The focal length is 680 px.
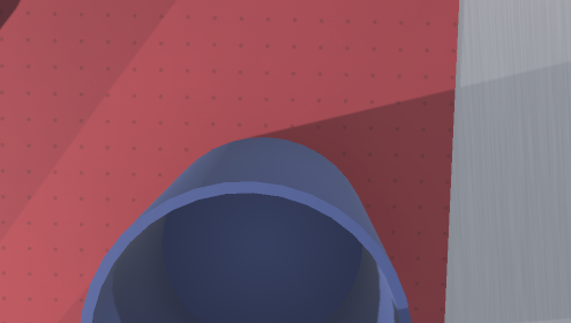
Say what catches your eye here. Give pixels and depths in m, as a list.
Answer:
- mug (239, 283): 0.284 m

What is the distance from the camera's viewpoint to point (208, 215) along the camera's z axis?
0.280m

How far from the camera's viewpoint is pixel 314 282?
0.284 m

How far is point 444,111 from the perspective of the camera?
277 mm

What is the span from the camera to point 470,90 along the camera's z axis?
10.91 inches

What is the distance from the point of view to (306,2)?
0.890 ft

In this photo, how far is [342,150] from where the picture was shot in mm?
280

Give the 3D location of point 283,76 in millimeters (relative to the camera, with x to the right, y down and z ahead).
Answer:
(-1, -35, 276)

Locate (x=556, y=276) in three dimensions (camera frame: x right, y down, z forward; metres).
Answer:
(0.114, 0.048, 0.288)

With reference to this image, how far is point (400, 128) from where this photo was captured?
0.913 feet

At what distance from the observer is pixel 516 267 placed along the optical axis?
28.8 centimetres
